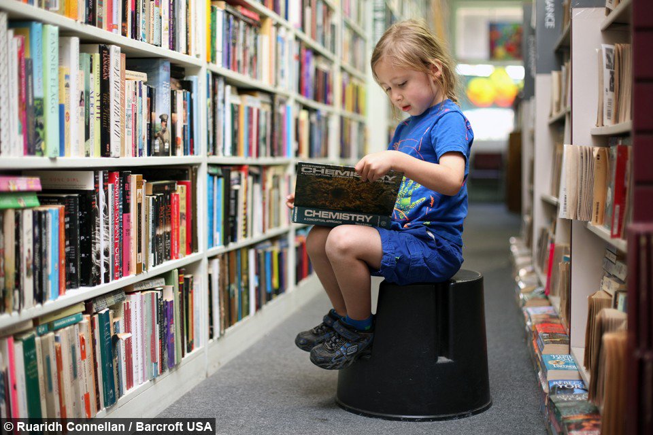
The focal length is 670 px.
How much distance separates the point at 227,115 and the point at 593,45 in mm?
1116

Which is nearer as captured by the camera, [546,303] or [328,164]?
[328,164]

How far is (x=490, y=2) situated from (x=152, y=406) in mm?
11458

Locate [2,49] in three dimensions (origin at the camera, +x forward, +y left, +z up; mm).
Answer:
(1152, 554, 286)

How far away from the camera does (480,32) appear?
1182 cm

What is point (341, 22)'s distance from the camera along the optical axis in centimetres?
383

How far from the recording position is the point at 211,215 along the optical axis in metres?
2.09

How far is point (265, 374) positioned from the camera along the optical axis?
6.75ft

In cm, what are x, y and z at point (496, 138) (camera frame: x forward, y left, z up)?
(1165, -293, 137)

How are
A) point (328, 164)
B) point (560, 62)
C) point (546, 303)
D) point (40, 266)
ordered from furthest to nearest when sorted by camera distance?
point (560, 62), point (546, 303), point (328, 164), point (40, 266)

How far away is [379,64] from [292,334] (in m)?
1.23

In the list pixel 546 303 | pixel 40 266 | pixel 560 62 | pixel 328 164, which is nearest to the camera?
pixel 40 266

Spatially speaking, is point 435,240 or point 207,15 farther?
point 207,15

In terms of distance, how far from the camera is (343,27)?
389 cm

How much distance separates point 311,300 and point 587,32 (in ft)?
6.16

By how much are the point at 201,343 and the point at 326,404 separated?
0.46 metres

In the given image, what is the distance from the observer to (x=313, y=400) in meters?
1.81

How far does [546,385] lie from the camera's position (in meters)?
1.57

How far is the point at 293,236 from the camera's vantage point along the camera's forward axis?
2984mm

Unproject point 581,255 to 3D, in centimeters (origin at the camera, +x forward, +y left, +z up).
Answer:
(175, -66, -10)

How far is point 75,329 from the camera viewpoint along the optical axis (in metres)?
1.37

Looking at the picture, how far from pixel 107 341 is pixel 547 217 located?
218 centimetres

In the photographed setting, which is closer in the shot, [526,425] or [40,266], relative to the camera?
[40,266]
